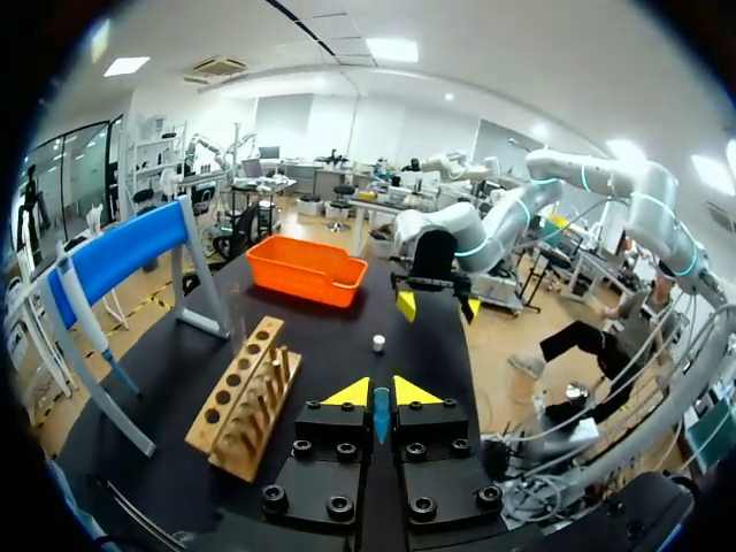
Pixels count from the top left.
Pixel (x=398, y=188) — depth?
209 centimetres
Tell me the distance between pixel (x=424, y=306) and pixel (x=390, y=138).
496 centimetres
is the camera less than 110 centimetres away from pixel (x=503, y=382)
nope
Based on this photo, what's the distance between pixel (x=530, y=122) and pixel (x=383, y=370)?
472 centimetres
